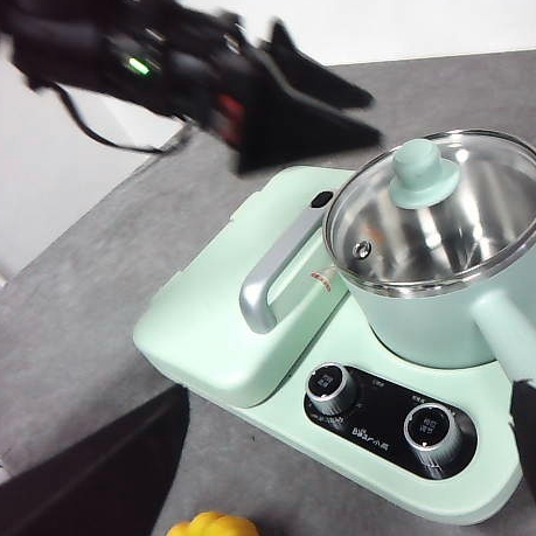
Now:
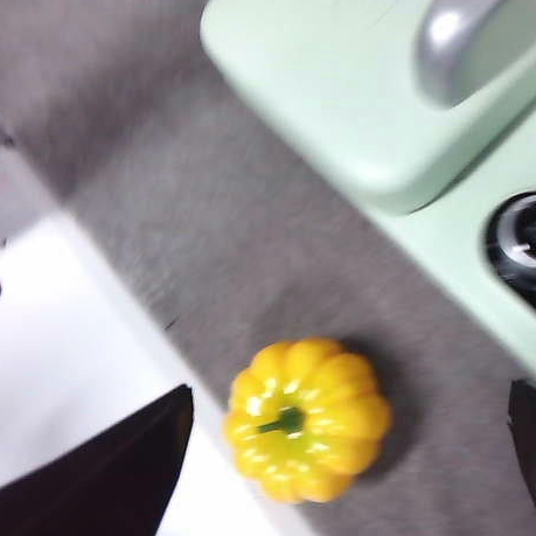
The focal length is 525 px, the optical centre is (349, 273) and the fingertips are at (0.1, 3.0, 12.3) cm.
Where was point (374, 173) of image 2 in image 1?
[230, 378]
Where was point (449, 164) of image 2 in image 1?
[275, 364]
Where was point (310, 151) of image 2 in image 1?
[194, 378]
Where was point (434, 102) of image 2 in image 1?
[259, 331]
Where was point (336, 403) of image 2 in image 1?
out of view
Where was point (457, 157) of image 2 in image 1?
[279, 359]
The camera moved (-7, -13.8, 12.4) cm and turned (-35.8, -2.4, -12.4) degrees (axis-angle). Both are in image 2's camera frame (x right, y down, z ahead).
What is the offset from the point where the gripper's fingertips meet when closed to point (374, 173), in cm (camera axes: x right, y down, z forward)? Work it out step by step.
In image 1: (230, 378)
Lens distortion: small
Without the rotation = (230, 378) rotated by (35.8, 2.4, 12.4) degrees = (261, 7)
Parallax in y = 7 − 173 = -166 px
Pixels from centre = 7 − 273 = -266 px
Depth = (focal length × move down − pixels from centre × move ahead) / parallax = (525 × (-13.8) − (-266) × 12.4) / (-166) = (-7245 − (-3298.4)) / (-166) = -3946.6 / (-166) = 23.8 cm
Right of the camera = (x − centre x) × depth / focal length = (374 − 349) × 23.8 / 525 = 1.1 cm
Down from the camera = (y − centre y) × depth / focal length = (173 − 273) × 23.8 / 525 = -4.5 cm
Offset = (right, down, depth) − fingertips = (1.1, -4.5, 23.8) − (0.1, 3.0, 12.3) = (1.0, -7.5, 11.5) cm
Between the fingers? no
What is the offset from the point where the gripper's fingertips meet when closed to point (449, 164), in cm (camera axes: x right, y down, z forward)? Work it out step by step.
In image 1: (275, 364)
Lens distortion: small
Without the rotation = (275, 364) rotated by (35.8, 2.4, 12.4) degrees = (311, 2)
Parallax in y = 2 − 164 = -162 px
Pixels from centre = 2 − 273 = -271 px
Depth = (focal length × move down − pixels from centre × move ahead) / parallax = (525 × (-13.8) − (-271) × 12.4) / (-162) = (-7245 − (-3360.4)) / (-162) = -3884.6 / (-162) = 24.0 cm
Right of the camera = (x − centre x) × depth / focal length = (449 − 349) × 24.0 / 525 = 4.6 cm
Down from the camera = (y − centre y) × depth / focal length = (164 − 273) × 24.0 / 525 = -5.0 cm
Offset = (right, down, depth) − fingertips = (4.6, -5.0, 24.0) − (0.1, 3.0, 12.3) = (4.5, -8.0, 11.7) cm
Between the fingers? no
